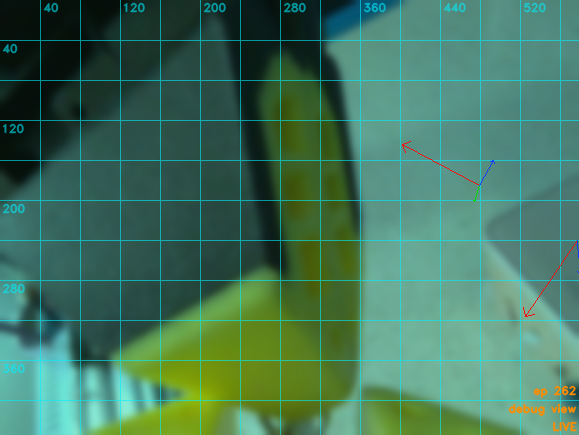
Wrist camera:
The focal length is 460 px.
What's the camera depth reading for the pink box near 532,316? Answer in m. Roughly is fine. The pink box near 532,316 lies at roughly 0.31 m from the camera.
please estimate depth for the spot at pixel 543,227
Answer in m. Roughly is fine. Along the camera's viewing axis, the spot at pixel 543,227 is 0.32 m out.
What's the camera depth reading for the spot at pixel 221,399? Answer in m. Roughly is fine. Seen from the camera, the spot at pixel 221,399 lies at a depth of 0.08 m.
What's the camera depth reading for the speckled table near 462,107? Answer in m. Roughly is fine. The z-distance from the camera to the speckled table near 462,107 is 0.53 m.
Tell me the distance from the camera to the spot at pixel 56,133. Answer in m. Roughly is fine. The spot at pixel 56,133 is at a depth of 0.08 m.
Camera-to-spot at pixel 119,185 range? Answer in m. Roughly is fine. The spot at pixel 119,185 has a depth from the camera of 0.06 m.
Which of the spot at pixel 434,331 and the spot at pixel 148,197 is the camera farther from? As for the spot at pixel 434,331 and the spot at pixel 148,197, the farther away is the spot at pixel 434,331.
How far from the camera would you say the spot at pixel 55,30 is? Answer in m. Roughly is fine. Seen from the camera, the spot at pixel 55,30 lies at a depth of 0.07 m.
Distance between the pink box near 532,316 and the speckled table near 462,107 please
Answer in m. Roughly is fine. The actual distance between the pink box near 532,316 and the speckled table near 462,107 is close to 0.29 m.
